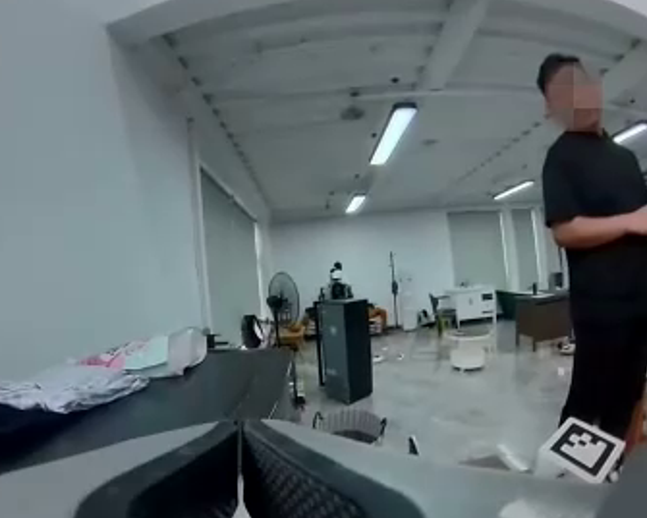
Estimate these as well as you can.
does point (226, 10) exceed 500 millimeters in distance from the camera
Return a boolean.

true

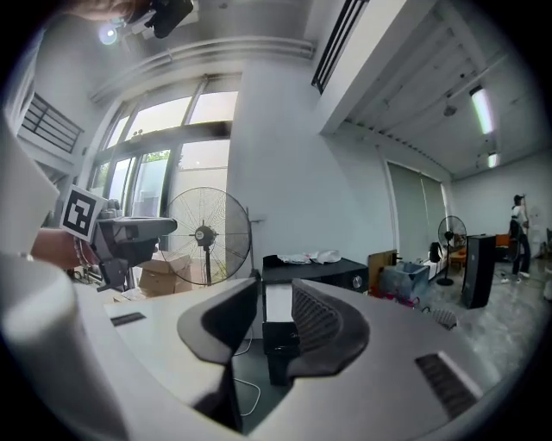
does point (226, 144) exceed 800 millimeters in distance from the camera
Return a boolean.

true

